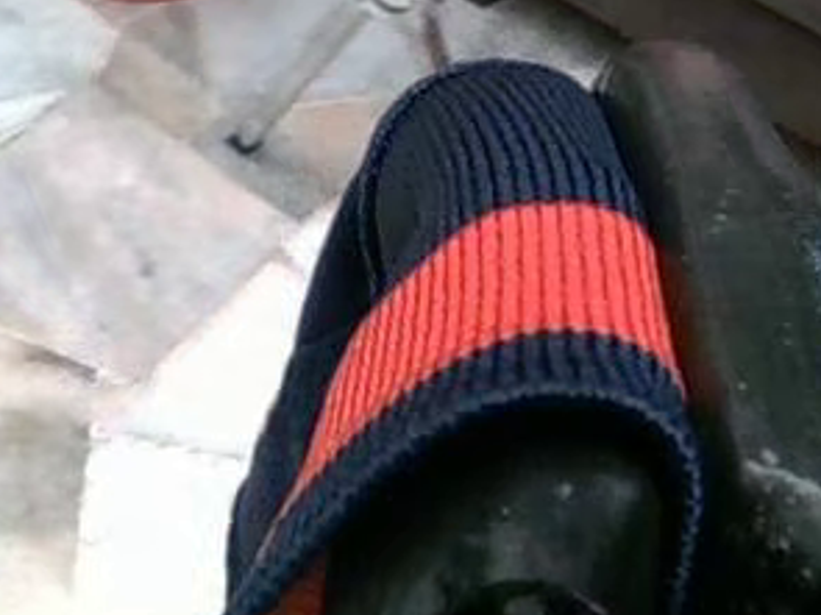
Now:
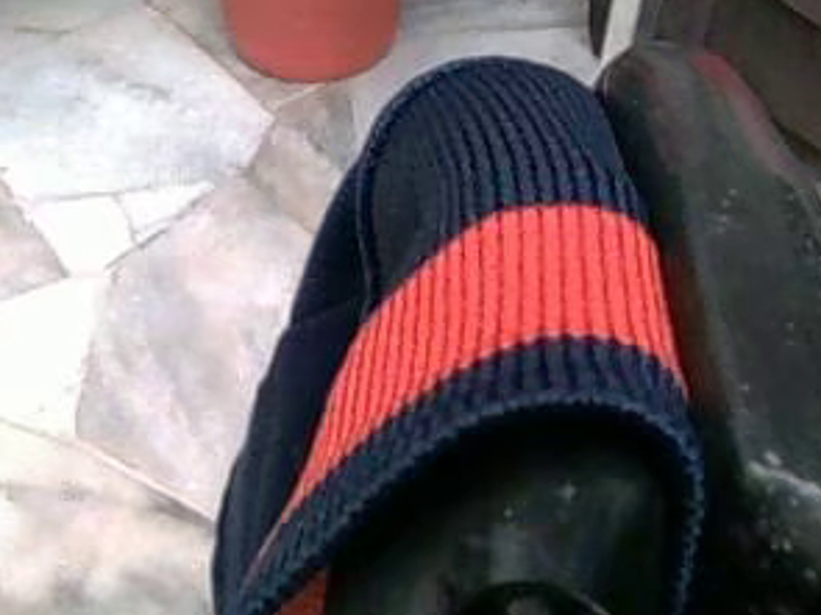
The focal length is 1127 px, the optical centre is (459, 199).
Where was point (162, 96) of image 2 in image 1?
[15, 19]
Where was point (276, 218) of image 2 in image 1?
[129, 117]
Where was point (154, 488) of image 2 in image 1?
[26, 341]
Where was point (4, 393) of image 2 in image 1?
out of view
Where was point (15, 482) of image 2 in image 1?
out of view
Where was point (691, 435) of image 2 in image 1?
on the gripper
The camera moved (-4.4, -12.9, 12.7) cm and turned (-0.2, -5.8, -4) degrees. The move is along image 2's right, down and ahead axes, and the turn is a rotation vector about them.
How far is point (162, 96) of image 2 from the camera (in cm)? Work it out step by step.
Same point in image 1: (15, 19)
Lens distortion: small
With the camera's turn undone = (15, 19) rotated by (0.2, 5.8, 4) degrees = (155, -5)
Shift in y = -5 - 96 = -101 px
Pixels from centre = -5 - 199 = -204 px
Depth = (focal length · move down - pixels from centre · move ahead) / shift = (1127 · (-12.9) - (-204) · 12.7) / (-101) = (-14538.3 - (-2590.8)) / (-101) = -11947.5 / (-101) = 118.3 cm
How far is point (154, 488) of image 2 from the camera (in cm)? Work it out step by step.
Same point in image 1: (26, 341)
Lens distortion: small
With the camera's turn undone = (26, 341) rotated by (0.2, 5.8, 4) degrees = (144, 307)
Shift in y = 307 - 488 = -181 px
Pixels from centre = 307 - 199 = 108 px
Depth = (focal length · move down - pixels from centre · move ahead) / shift = (1127 · (-12.9) - 108 · 12.7) / (-181) = (-14538.3 - 1371.6) / (-181) = -15909.9 / (-181) = 87.9 cm
